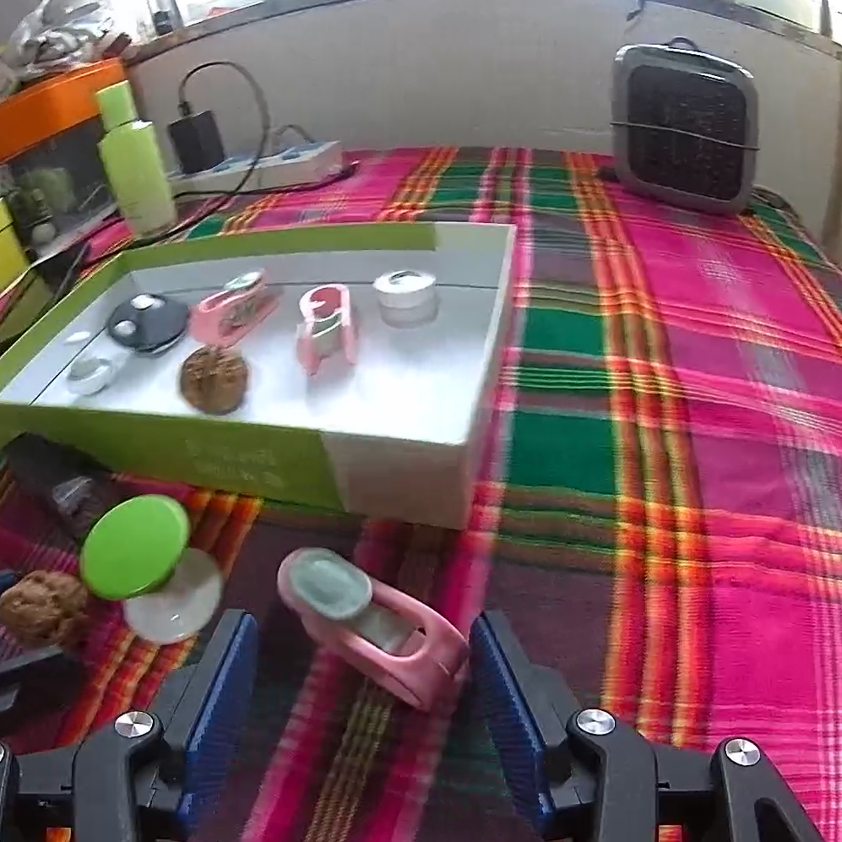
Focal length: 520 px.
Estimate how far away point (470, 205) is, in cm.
32.1
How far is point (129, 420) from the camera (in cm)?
16.1
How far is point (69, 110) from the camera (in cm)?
43.3
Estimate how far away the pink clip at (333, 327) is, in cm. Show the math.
Real size ≈ 2.4 cm
Edges: (297, 333), (354, 324)
Apparent size = √((354 − 297)² + (333 − 324)²) = 58 px
Depth = focal length × real size ÷ apparent size = 520 × 2.4 ÷ 58 = 21.5 cm
